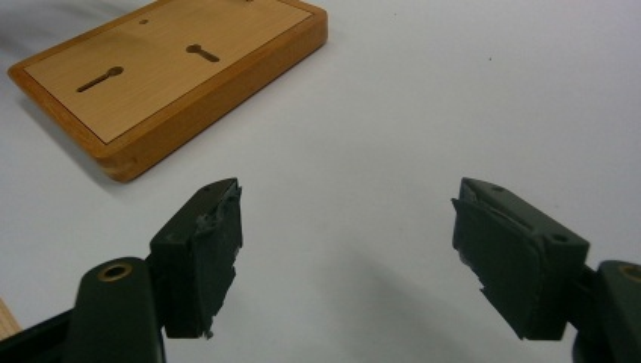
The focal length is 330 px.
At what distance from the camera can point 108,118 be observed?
16.7cm

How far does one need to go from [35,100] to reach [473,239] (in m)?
0.226

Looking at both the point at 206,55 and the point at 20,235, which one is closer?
the point at 20,235

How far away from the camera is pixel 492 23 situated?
0.251 m

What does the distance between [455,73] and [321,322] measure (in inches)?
6.98

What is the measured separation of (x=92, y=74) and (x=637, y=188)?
29.5cm

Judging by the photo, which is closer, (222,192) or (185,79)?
(222,192)

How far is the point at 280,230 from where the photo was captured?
0.150 meters

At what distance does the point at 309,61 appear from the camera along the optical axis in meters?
0.228

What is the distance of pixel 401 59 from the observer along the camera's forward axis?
225 mm

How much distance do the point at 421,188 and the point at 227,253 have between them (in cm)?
10.8

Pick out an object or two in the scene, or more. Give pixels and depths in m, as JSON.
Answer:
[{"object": "board", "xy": [173, 68], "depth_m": 0.192}]

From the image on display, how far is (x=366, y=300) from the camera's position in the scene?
130mm

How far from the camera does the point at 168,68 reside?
7.58 inches

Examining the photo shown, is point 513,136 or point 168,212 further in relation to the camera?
point 513,136

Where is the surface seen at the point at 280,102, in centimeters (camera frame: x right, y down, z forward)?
(-2.4, -4.9, 20.3)

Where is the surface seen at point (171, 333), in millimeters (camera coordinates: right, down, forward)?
(-31, 32, 69)

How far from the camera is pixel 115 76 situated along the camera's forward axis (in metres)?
0.189
